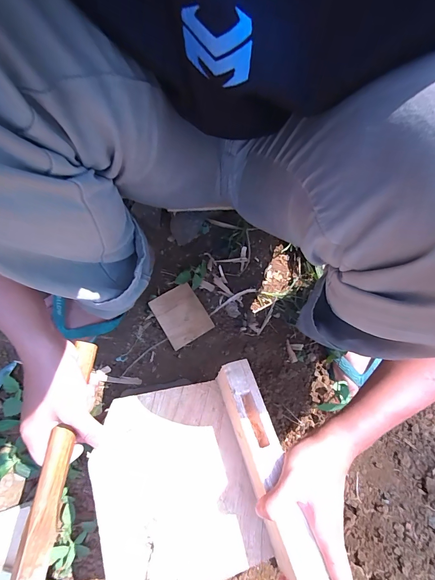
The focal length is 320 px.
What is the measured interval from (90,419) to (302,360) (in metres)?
0.35

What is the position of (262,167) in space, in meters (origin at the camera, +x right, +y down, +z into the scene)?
(0.048, -0.127, 0.357)

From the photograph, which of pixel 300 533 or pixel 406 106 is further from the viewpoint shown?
pixel 300 533

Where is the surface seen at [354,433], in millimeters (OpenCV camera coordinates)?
(137, 146, 306)

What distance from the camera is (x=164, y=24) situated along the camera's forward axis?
0.19m

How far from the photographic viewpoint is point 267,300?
579mm

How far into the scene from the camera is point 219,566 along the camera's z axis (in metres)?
0.30

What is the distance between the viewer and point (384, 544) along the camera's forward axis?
37.2 centimetres

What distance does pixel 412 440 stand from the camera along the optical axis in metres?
0.49

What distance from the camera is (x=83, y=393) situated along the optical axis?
336 millimetres

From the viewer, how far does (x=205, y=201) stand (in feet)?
1.51

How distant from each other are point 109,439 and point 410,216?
352 millimetres

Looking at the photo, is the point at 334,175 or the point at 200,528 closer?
the point at 334,175

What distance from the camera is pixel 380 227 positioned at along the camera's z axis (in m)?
0.16

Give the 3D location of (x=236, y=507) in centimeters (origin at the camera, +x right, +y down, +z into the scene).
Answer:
(2.1, 24.4, 32.8)

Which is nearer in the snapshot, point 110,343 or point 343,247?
point 343,247

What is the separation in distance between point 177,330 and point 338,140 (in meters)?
0.39

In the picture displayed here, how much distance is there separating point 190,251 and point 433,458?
53.7 cm

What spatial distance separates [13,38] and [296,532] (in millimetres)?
383

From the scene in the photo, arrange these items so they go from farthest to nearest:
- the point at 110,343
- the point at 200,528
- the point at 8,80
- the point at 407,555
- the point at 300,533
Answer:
the point at 110,343 > the point at 407,555 > the point at 200,528 > the point at 300,533 > the point at 8,80

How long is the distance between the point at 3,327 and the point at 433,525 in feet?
1.89

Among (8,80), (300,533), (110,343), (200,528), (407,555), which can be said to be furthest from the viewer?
(110,343)

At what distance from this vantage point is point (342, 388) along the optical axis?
0.44m
